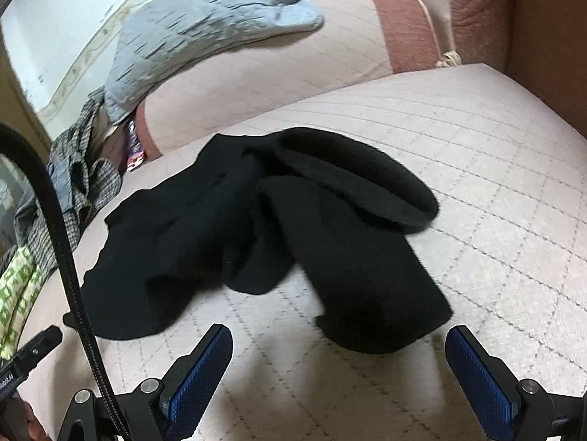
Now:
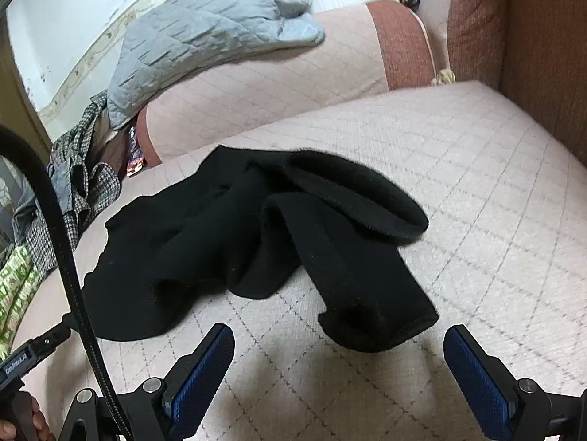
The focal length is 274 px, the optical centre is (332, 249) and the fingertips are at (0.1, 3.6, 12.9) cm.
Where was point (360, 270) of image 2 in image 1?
[366, 261]
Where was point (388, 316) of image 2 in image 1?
[395, 313]
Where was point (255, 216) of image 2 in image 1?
[249, 204]
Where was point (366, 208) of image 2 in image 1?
[370, 193]
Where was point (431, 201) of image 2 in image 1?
[441, 185]
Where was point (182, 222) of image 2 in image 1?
[179, 214]
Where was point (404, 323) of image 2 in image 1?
[413, 321]
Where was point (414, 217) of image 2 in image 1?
[424, 203]
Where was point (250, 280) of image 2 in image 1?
[248, 274]
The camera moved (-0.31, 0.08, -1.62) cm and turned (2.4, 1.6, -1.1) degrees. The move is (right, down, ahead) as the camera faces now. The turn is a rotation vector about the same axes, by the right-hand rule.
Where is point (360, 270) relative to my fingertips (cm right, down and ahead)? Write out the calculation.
Same point in image 1: (366, 261)
Lens distortion: small
Corrected for the turn = (366, 261) rotated by (-2.4, -1.6, 1.1) degrees = (358, 273)
Shift in y = 273 − 270 = 3 px, too small to triangulate
Depth by eye ≈ 15.5 cm
Right of the camera = (x − centre x) × depth / focal length = (360 − 332) × 15.5 / 274 = 1.6 cm
Down from the camera = (y − centre y) × depth / focal length = (270 − 249) × 15.5 / 274 = 1.2 cm
Offset = (right, down, depth) − fingertips = (1.6, 1.2, 15.5) − (0.1, 3.6, 12.9) = (1.5, -2.4, 2.6) cm
Would closing now pinch that exact spot? no
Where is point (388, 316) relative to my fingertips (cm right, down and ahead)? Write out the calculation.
Same point in image 1: (395, 313)
Lens distortion: small
Corrected for the turn = (395, 313) rotated by (-2.4, -1.6, 1.1) degrees = (386, 326)
Shift in y = 326 − 316 = 10 px
Pixels from centre = 326 − 249 = 77 px
Depth = (focal length × move down − pixels from centre × move ahead) / shift = (274 × 0.08 − 77 × (-1.62)) / 10 = (21.92 − (-124.74)) / 10 = 146.66 / 10 = 14.7 cm
Right of the camera = (x − centre x) × depth / focal length = (388 − 332) × 14.7 / 274 = 3.0 cm
Down from the camera = (y − centre y) × depth / focal length = (316 − 249) × 14.7 / 274 = 3.6 cm
Offset = (right, down, depth) − fingertips = (3.0, 3.6, 14.7) − (0.1, 3.6, 12.9) = (2.9, 0.0, 1.8) cm
Would closing now pinch that exact spot? no
